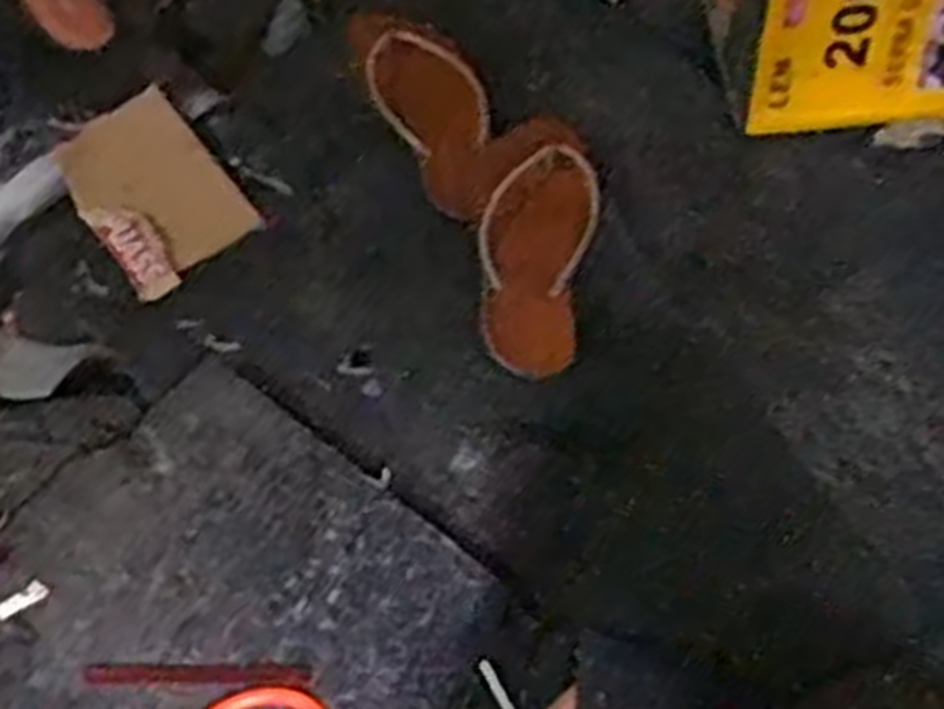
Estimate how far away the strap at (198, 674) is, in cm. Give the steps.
Endpoints: (83, 673), (312, 675)
Real span ≈ 13.9 cm
Span in pixels = sqrt((312 - 83)^2 + (675 - 673)^2) = 229 px
Focal length ≈ 1260 px
Depth = focal length * real span / span in pixels = 1260 * 13.9 / 229 = 76.5 cm
